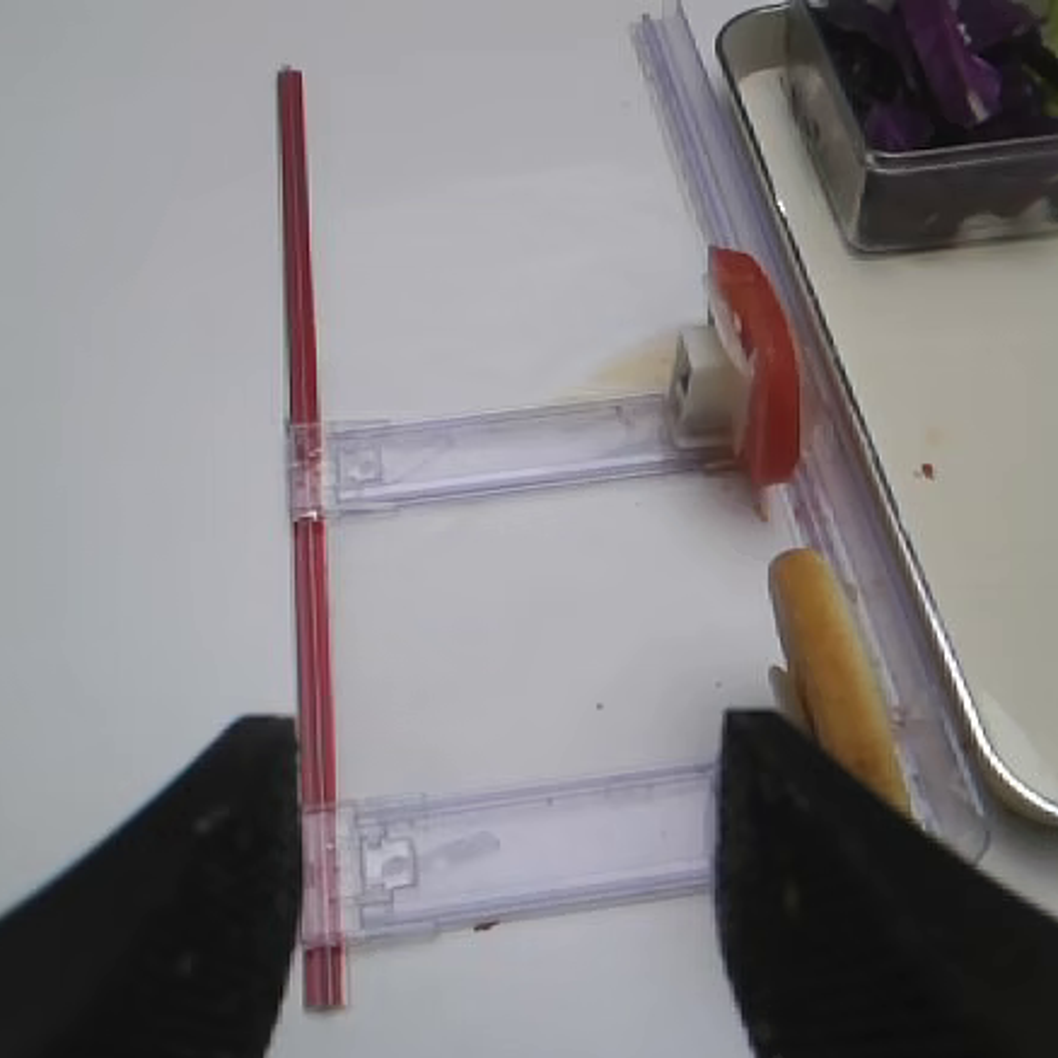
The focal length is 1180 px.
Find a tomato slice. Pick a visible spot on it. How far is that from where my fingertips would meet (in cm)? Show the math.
Where the fingertips would meet: at (513, 796), depth ≈ 12.1 cm
Tomato slice: at (771, 433), depth ≈ 35.8 cm
Ahead = object depth - fingertip depth = 35.8 - 12.1 = 23.7 cm
Right of the fingertips ≈ 8.0 cm
Down from the fingertips ≈ -5.5 cm
Total distance = √(ahead² + right² + down²) = √(23.7² + 8.0² + (-5.5)²) = 25.6 cm
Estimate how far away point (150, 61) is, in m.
0.54
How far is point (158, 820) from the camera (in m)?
0.09
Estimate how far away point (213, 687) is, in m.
0.37
